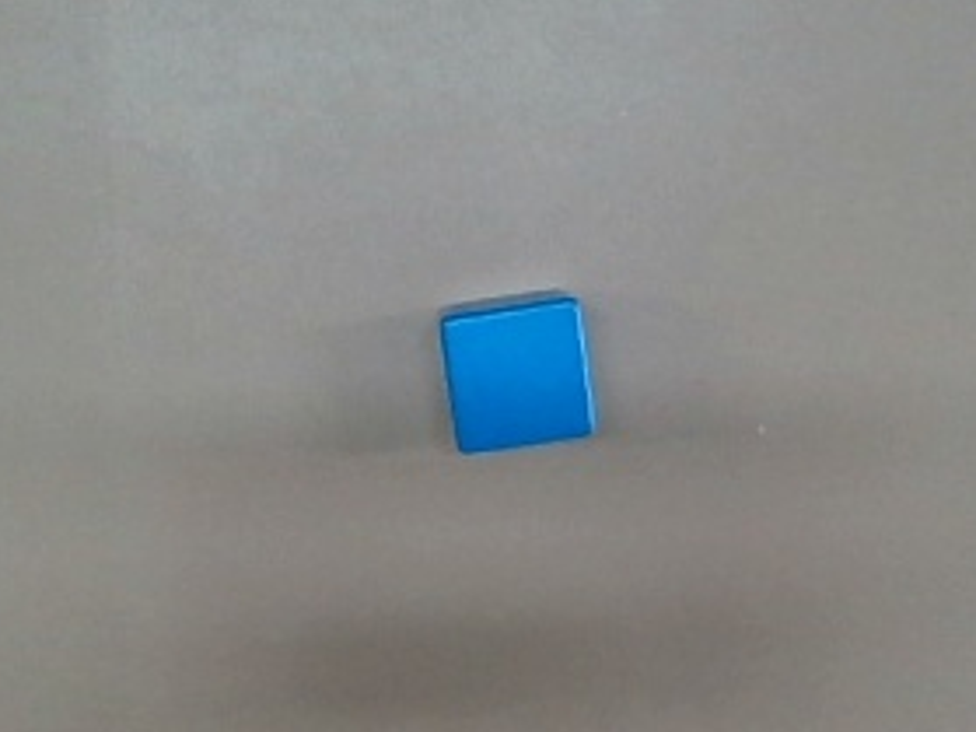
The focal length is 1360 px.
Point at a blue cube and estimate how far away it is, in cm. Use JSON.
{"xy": [519, 373], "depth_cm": 47.9}
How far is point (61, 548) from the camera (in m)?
0.539
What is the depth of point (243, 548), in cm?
54.1
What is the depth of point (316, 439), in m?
0.532
